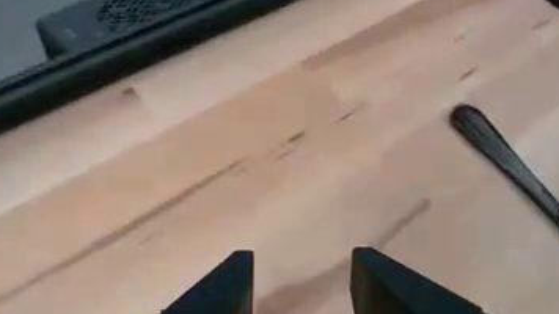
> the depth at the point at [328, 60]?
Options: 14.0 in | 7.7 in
14.0 in
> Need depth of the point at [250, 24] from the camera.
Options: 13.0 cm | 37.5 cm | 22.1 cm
37.5 cm
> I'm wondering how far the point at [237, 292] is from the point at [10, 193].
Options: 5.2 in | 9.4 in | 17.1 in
9.4 in
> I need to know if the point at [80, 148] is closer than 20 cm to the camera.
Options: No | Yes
No
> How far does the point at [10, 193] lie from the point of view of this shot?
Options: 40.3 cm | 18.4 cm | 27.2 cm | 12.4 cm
27.2 cm
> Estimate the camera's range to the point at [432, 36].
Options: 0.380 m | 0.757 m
0.380 m
